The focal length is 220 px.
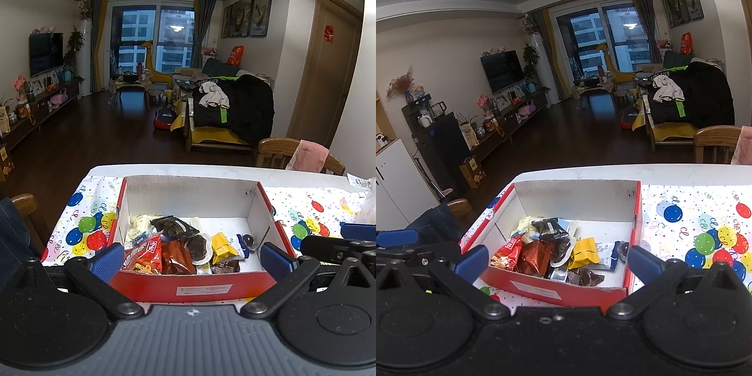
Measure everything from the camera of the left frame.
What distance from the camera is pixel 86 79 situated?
380.6 centimetres

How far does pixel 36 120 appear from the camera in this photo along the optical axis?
234.1 centimetres

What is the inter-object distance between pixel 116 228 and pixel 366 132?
1300 millimetres

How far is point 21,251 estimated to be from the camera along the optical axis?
0.43 meters

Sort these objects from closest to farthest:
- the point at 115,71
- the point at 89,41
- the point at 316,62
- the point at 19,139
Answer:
the point at 316,62 → the point at 19,139 → the point at 89,41 → the point at 115,71

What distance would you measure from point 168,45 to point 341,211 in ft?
15.90

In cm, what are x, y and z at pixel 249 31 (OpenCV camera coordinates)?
(82.7, -217.9, 233.7)

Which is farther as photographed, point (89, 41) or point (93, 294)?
point (89, 41)

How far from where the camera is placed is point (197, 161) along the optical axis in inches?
82.87

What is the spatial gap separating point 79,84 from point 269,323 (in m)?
4.83

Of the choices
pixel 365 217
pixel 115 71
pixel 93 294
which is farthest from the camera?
pixel 115 71

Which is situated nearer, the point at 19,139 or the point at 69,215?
the point at 69,215

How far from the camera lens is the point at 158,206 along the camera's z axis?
1.526ft

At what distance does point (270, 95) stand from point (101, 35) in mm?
3950

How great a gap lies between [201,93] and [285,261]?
2100 mm

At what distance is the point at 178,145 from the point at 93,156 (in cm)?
93.2

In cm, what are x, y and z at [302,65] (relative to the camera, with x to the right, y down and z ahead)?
(117.4, -128.3, 175.6)

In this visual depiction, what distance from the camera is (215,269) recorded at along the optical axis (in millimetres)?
363

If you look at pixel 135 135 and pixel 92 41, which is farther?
pixel 92 41

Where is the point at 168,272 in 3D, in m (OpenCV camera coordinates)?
(-0.033, 0.139, 0.340)

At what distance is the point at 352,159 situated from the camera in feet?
3.33

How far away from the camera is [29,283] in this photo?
0.07 meters

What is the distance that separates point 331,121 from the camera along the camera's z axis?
2226mm
